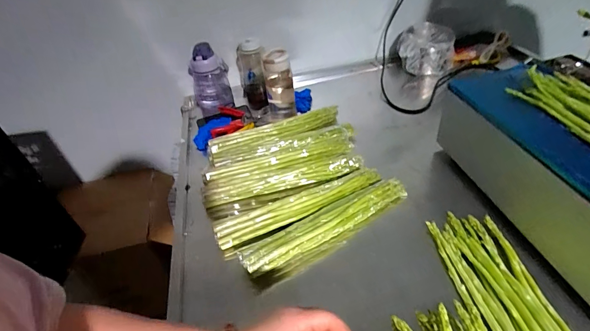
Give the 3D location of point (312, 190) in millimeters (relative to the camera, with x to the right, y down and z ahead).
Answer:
(36, 51, 705)

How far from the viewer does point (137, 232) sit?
1.133m

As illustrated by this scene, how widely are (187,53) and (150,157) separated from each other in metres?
0.469

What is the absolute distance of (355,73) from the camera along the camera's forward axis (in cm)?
115.1

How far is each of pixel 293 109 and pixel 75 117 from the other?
2.206 ft

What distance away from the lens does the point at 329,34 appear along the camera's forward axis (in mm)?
1259

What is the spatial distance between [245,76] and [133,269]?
0.684 metres

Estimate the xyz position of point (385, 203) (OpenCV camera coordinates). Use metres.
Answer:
(0.186, 0.078, 0.712)

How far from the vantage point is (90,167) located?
1221 mm

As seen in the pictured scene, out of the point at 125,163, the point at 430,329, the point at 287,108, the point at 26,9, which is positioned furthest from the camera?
the point at 125,163

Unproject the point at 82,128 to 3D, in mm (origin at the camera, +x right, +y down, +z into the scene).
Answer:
(-688, -120, 1087)

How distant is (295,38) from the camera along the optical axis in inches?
45.66

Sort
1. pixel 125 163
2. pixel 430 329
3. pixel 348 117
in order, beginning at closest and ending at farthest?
pixel 430 329
pixel 348 117
pixel 125 163

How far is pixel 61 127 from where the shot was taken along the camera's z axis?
1.066 metres

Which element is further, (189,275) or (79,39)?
(189,275)

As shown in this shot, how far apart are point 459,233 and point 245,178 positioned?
0.439m

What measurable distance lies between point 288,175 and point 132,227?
27.13 inches

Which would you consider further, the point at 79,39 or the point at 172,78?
the point at 172,78

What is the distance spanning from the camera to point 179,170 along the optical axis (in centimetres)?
98.3

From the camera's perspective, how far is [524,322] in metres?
0.496

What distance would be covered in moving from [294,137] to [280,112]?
0.572 feet

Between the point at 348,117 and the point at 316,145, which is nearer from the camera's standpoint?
the point at 316,145

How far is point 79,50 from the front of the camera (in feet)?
2.606
